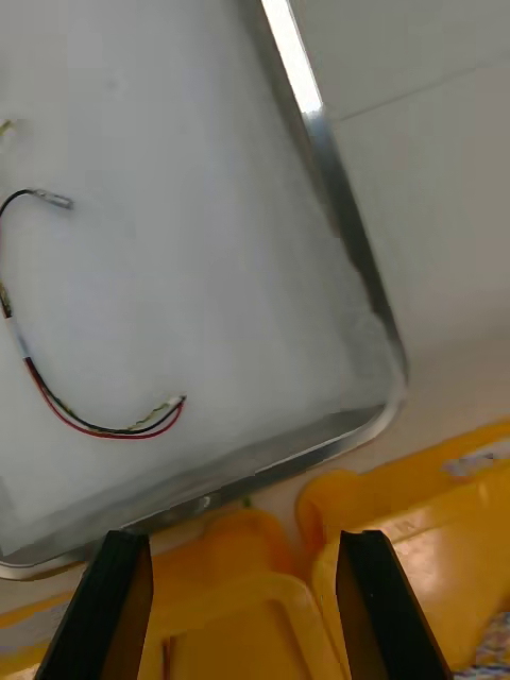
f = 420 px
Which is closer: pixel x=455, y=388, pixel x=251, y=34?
Pixel x=251, y=34 is in front.
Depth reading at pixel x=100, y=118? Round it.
Depth: 0.21 m.
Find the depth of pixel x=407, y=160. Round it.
The camera is 0.23 m from pixel x=407, y=160.
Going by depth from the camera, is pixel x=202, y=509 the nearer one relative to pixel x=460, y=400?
yes
